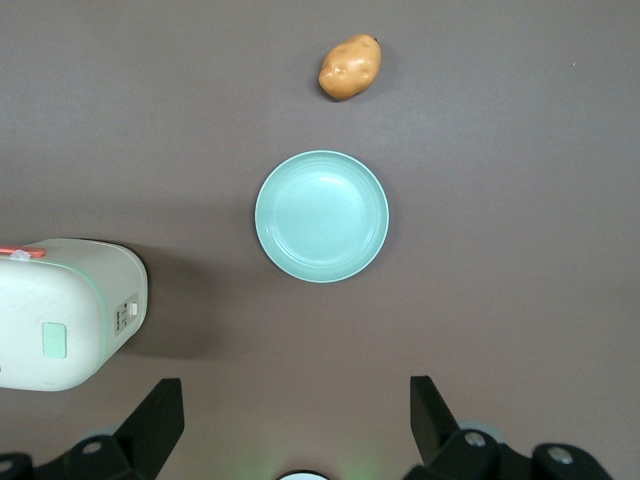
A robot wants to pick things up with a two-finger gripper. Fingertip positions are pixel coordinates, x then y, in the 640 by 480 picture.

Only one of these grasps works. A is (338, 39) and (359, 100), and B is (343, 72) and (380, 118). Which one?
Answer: A

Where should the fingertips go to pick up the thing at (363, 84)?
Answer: [[335, 41], [364, 98]]

